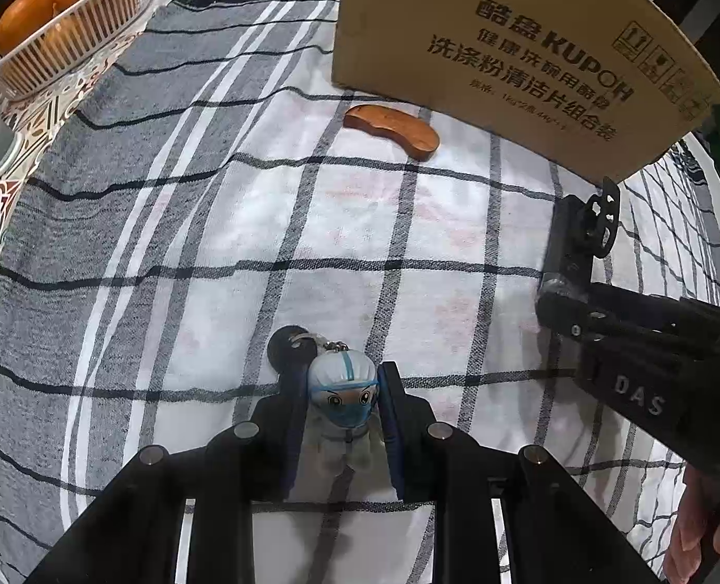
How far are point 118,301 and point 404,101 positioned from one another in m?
0.204

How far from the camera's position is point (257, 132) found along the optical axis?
15.1 cm

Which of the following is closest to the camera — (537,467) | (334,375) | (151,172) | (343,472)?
(537,467)

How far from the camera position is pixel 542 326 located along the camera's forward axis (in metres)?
0.156

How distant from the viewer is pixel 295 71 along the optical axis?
0.173 m

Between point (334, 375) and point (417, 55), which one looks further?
point (417, 55)

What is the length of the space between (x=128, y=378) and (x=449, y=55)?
0.234 metres

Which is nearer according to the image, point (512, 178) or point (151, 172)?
point (151, 172)

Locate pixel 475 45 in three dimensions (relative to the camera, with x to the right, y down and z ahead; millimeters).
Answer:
(63, -129, 123)

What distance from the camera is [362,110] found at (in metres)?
0.161

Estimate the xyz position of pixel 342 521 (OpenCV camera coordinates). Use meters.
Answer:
(-0.006, 0.104, 0.118)

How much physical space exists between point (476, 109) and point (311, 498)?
234mm

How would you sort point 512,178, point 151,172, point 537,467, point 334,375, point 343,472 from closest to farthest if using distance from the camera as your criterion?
point 537,467, point 334,375, point 343,472, point 151,172, point 512,178

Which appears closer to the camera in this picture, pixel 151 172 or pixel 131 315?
pixel 131 315

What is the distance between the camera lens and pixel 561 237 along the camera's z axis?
15.4 cm

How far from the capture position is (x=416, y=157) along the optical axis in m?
0.167

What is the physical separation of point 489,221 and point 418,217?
43mm

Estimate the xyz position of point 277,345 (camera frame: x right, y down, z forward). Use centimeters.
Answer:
(-3.4, 2.2, 12.8)

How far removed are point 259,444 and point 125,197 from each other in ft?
0.512

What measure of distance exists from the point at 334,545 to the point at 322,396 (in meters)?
0.086

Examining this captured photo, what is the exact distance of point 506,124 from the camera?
173 mm

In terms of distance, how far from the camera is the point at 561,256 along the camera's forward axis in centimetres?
14.8

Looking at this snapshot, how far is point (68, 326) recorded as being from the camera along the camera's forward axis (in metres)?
0.117
